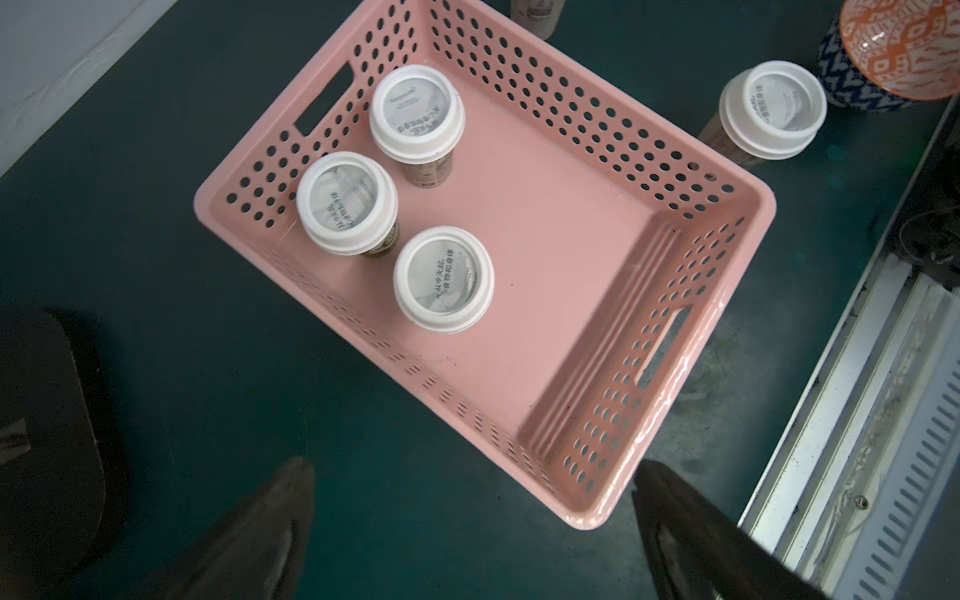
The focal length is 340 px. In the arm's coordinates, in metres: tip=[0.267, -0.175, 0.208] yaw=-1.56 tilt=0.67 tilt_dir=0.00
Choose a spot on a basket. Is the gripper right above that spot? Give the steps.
Basket: pixel (618, 221)
Spot straight below the gripper: (474, 407)
Gap right in the image ≈ 0.134 m
Gap up in the image ≈ 0.152 m
Image right, in the arm's axes = (cos(yaw), sin(yaw)) = (cos(-1.56), sin(-1.56)) = (0.011, -1.000)
Image up, in the arm's axes = (-sin(yaw), cos(yaw)) = (1.000, 0.011)
Move = gap right · image right + gap up · image up = 0.134 · (0.011, -1.000) + 0.152 · (1.000, 0.011) = (0.153, -0.132) m
Target = tip + move = (0.267, -0.175) + (0.153, -0.132) = (0.420, -0.307) m
Distance to move = √(0.153² + (-0.132)²) = 0.202 m
Lined up (within 0.02 m)? 0.202 ≥ 0.02, so no
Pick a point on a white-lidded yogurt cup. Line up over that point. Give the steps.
White-lidded yogurt cup: pixel (445, 265)
Spot straight below the gripper: (474, 407)
Gap right in the image ≈ -0.020 m
Gap up in the image ≈ 0.093 m
Image right, in the arm's axes = (cos(yaw), sin(yaw)) = (cos(-1.56), sin(-1.56)) = (0.011, -1.000)
Image up, in the arm's axes = (-sin(yaw), cos(yaw)) = (1.000, 0.011)
Move = gap right · image right + gap up · image up = -0.020 · (0.011, -1.000) + 0.093 · (1.000, 0.011) = (0.093, 0.021) m
Target = tip + move = (0.267, -0.175) + (0.093, 0.021) = (0.360, -0.154) m
Distance to move = √(0.093² + 0.021²) = 0.095 m
Lined up already (within 0.02 m)? 0.095 ≥ 0.02, so no
